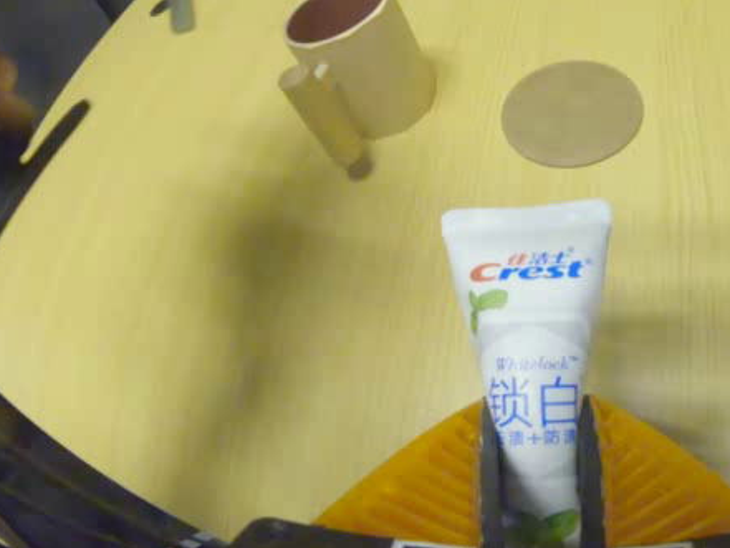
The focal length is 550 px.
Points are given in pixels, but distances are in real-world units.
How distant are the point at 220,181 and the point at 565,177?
0.285 meters

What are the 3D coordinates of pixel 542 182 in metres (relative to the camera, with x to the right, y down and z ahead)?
(0.106, -0.063, 0.312)

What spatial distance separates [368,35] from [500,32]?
14.3 cm

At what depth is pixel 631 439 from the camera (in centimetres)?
10.8

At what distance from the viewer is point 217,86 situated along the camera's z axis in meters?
0.521

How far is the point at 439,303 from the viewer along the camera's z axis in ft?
1.023

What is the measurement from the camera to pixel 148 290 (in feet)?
1.436

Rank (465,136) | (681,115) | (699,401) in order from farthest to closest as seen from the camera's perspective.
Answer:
(465,136), (681,115), (699,401)

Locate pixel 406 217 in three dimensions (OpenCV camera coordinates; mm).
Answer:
(26, -41, 348)

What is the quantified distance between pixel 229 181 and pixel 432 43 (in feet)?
0.692

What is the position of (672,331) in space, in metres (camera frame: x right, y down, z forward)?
(0.152, 0.037, 0.243)

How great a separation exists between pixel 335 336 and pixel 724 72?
0.322 meters

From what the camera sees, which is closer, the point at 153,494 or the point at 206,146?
the point at 153,494

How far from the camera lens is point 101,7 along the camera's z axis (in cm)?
85.0

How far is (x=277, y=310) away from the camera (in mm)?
364

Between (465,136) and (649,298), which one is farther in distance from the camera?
(465,136)

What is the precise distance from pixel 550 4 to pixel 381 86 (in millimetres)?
175

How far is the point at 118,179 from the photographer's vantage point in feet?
1.752

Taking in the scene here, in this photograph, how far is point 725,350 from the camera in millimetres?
226

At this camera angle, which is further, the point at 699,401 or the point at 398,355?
the point at 398,355

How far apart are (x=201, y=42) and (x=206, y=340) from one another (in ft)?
1.382

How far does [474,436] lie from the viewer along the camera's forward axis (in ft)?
0.408

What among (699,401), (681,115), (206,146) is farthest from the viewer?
(206,146)
